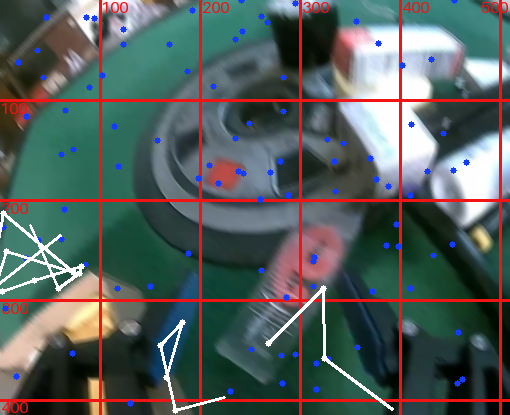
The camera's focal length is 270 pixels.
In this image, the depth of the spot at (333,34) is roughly 0.160 meters.
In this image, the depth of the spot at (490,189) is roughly 0.088 meters.
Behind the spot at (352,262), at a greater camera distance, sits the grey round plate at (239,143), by 0.054 meters.
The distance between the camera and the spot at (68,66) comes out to 1.418 meters.
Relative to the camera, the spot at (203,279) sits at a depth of 0.141 meters.
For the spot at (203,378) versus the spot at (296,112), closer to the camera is the spot at (203,378).
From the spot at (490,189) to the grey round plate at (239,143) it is 0.151 meters.
